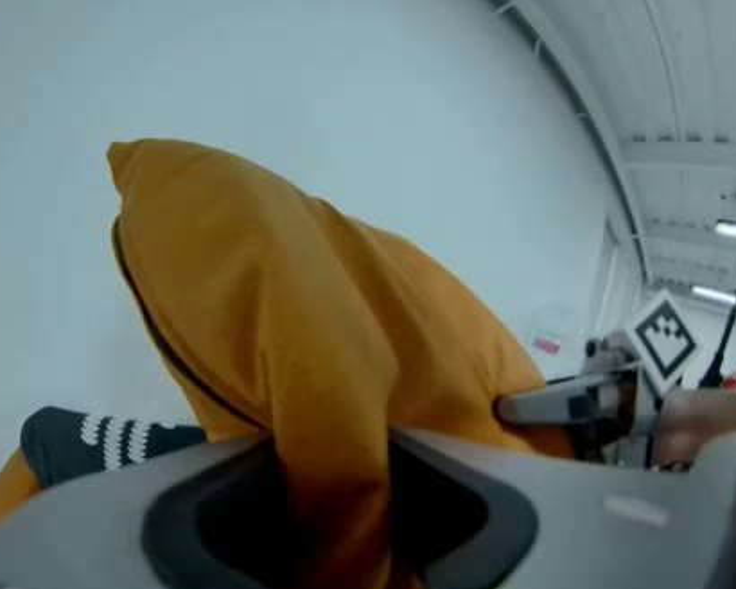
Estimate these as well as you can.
Question: The spot at 566,324 or the spot at 246,72: which one is nearer the camera?
Answer: The spot at 246,72.

Question: Out of the spot at 117,105 and the spot at 490,221, which one is the farther away?
Answer: The spot at 490,221.

Question: ok so the spot at 508,101 and the spot at 535,146, which one is further away from the camera in this shot
Answer: The spot at 535,146.

Question: Estimate how far from the lens the spot at 507,187 is.
Answer: Roughly 1.228 metres.

Question: Give an estimate of the distance between the spot at 490,221 and the spot at 508,101.
Answer: Roughly 0.650 metres.

